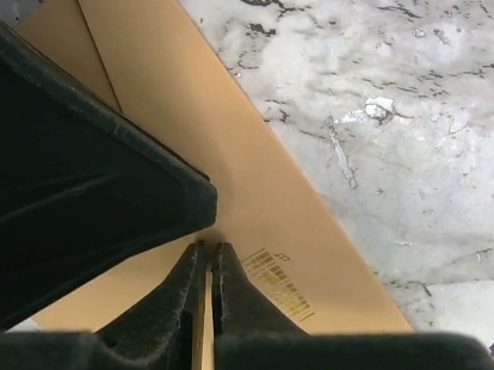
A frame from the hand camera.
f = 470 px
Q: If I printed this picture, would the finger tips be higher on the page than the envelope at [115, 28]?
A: no
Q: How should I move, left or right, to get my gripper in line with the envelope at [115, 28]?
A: left
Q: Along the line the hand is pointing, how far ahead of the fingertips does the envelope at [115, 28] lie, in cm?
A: 2.8cm
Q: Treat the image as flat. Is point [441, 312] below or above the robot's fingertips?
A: below
